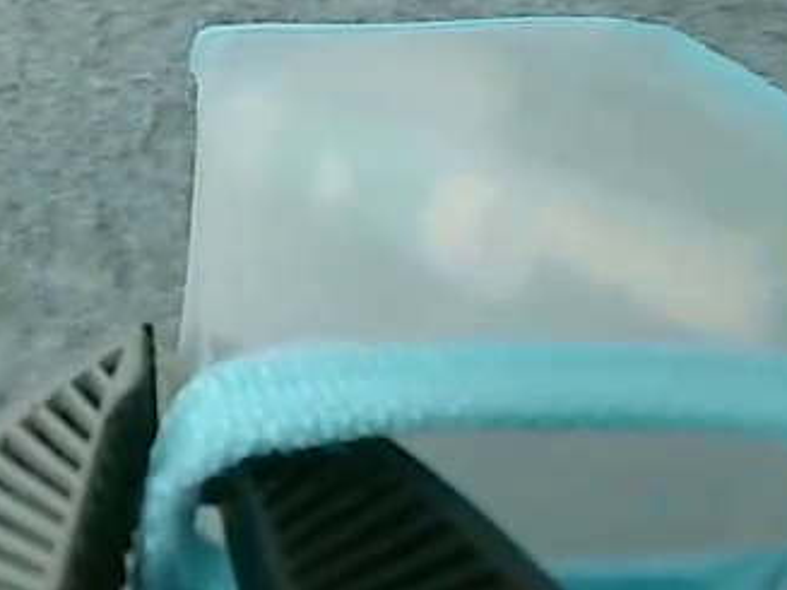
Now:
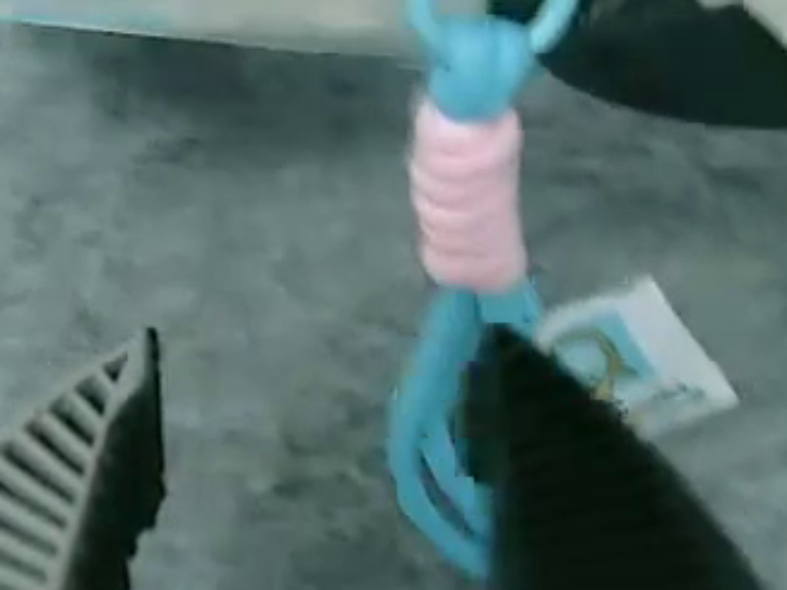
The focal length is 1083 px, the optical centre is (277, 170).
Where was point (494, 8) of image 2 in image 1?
moved
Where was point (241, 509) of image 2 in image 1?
hidden
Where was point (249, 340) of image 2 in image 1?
hidden
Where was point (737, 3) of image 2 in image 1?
out of view
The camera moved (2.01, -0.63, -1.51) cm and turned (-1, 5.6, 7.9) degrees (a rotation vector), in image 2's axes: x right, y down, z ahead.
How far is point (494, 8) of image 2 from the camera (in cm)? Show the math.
In image 1: it moved, so can't triangulate
Estimated depth ≈ 16.3 cm
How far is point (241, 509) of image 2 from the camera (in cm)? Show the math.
In image 1: hidden, so can't triangulate
Estimated depth ≈ 23.1 cm
